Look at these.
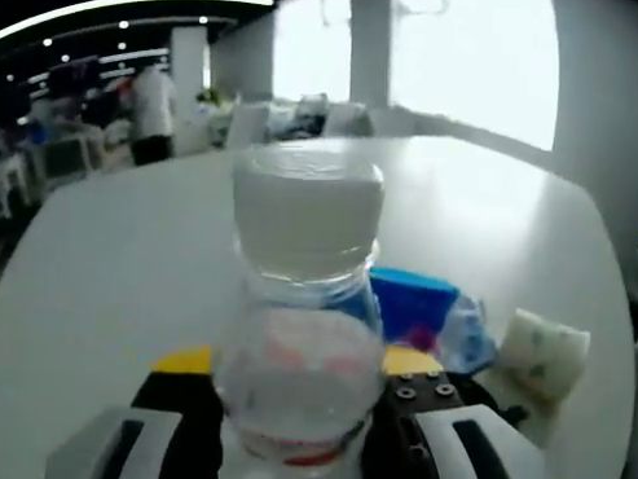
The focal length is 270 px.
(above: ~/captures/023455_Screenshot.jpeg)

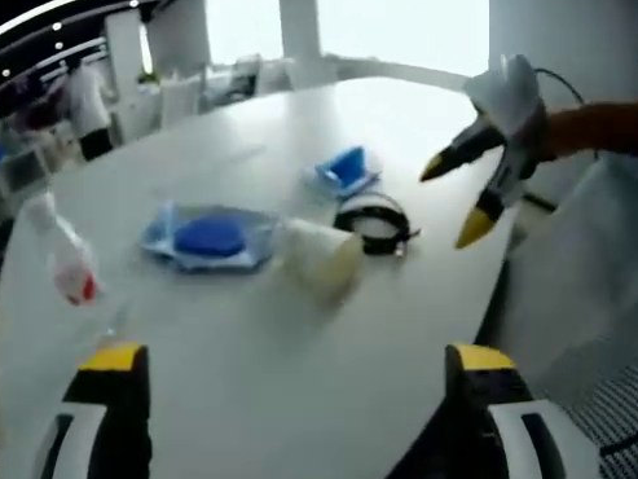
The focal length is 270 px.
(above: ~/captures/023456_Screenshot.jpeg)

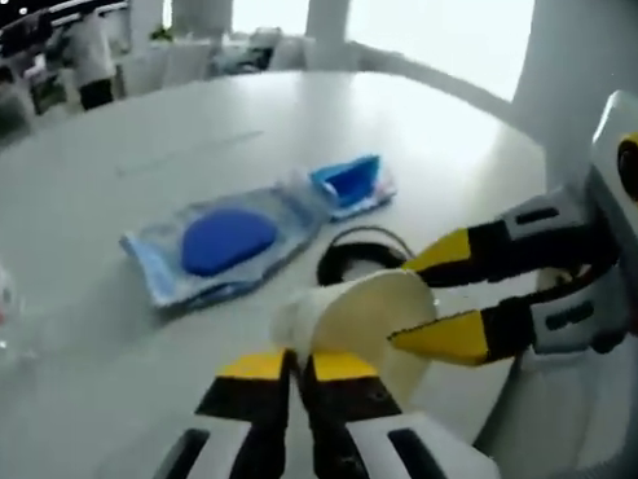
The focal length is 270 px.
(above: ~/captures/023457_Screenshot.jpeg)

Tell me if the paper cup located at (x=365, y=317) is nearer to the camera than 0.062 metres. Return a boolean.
false
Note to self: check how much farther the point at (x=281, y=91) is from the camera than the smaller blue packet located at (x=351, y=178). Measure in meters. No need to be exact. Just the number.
0.4
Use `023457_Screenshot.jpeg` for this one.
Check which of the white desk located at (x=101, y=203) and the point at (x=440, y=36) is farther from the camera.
point at (x=440, y=36)
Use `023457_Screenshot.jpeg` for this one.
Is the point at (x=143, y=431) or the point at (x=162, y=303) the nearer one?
point at (x=143, y=431)
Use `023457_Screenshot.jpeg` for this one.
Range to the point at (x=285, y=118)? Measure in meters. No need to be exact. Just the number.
0.6
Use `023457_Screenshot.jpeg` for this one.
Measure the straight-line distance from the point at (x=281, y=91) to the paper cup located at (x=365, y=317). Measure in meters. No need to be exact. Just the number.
0.9
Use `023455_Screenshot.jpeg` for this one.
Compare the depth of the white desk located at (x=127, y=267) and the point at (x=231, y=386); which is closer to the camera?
point at (x=231, y=386)
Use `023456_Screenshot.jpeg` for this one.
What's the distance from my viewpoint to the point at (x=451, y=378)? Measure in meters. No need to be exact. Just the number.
0.1
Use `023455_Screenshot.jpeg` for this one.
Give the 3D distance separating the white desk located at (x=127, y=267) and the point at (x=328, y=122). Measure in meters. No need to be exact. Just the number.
2.2
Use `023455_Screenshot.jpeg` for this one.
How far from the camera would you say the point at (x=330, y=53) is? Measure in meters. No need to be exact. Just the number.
3.0
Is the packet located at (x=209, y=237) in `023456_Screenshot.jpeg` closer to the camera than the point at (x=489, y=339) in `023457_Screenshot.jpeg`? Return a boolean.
false
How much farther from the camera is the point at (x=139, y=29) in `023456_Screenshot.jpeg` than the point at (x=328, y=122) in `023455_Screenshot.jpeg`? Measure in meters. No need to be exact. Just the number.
1.1
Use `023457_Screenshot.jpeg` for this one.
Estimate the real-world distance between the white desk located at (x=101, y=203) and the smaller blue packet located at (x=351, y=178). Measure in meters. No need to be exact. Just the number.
0.4
